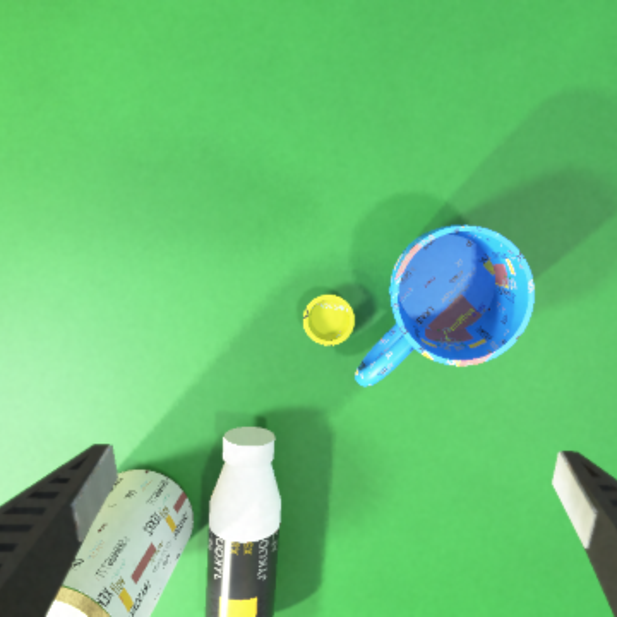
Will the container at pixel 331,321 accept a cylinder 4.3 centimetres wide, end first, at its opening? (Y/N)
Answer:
N
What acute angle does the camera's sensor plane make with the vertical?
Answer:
79 deg
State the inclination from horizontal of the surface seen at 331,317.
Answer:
0 deg
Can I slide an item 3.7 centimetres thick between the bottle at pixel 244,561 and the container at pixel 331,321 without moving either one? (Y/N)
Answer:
Y
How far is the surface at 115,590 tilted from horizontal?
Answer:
90 deg
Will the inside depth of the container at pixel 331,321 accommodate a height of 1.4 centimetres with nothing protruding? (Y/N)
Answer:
N
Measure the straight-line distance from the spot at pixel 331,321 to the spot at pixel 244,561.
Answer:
14.9 centimetres
